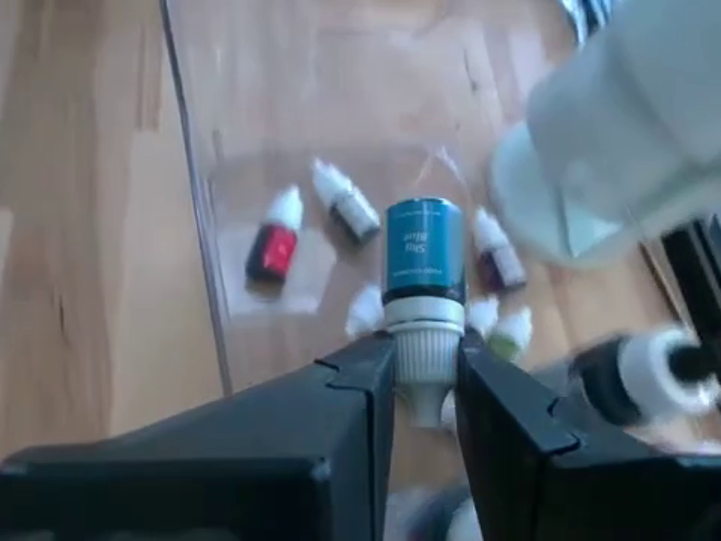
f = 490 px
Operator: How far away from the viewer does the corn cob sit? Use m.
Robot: This image doesn't seem to have a corn cob in it.
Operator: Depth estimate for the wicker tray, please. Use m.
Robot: No wicker tray in view, so I can't say.
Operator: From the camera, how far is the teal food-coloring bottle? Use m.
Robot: Along the camera's viewing axis, the teal food-coloring bottle is 0.102m out.
